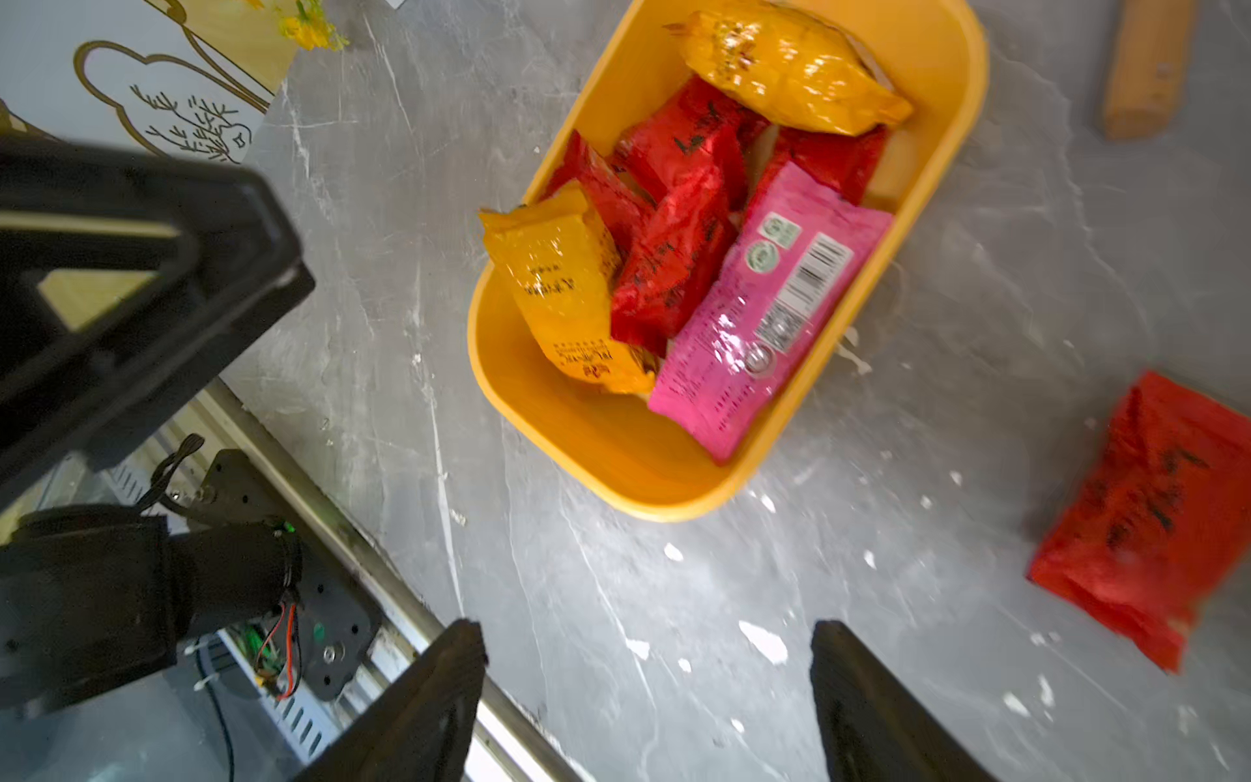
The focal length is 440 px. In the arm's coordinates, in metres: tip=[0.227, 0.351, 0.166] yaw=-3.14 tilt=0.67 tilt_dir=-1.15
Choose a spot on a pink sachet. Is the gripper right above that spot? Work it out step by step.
Pink sachet: at (801, 251)
Going straight down, the gripper lands at: (724, 532)
Offset right in the image ≈ 0.042 m
Offset up in the image ≈ 0.124 m
Image right, in the arm's axes = (cos(yaw), sin(yaw)) = (cos(-3.14), sin(-3.14)) = (-1.000, -0.002)
Image up, in the arm's axes = (-sin(yaw), cos(yaw)) = (0.002, -1.000)
Move = offset right × image right + offset up × image up = 0.042 × (-1.000, -0.002) + 0.124 × (0.002, -1.000) = (-0.042, -0.124) m
New position = tip + move = (0.227, 0.351) + (-0.042, -0.124) = (0.185, 0.227) m
Distance to move = √((-0.042)² + (-0.124)²) = 0.131 m
Lined up (within 0.02 m)? 0.131 ≥ 0.02, so no
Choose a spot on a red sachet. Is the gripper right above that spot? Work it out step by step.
Red sachet: at (1149, 541)
Going straight down, the gripper lands at: (724, 532)
Offset right in the image ≈ 0.165 m
Offset up in the image ≈ 0.010 m, ignoring height (the point only appears below the landing spot because of the viewpoint)
Image right, in the arm's axes = (cos(yaw), sin(yaw)) = (cos(-3.14), sin(-3.14)) = (-1.000, -0.002)
Image up, in the arm's axes = (-sin(yaw), cos(yaw)) = (0.002, -1.000)
Move = offset right × image right + offset up × image up = 0.165 × (-1.000, -0.002) + 0.010 × (0.002, -1.000) = (-0.165, -0.010) m
New position = tip + move = (0.227, 0.351) + (-0.165, -0.010) = (0.062, 0.341) m
Distance to move = √((-0.165)² + (-0.010)²) = 0.165 m
Lined up (within 0.02 m)? 0.165 ≥ 0.02, so no
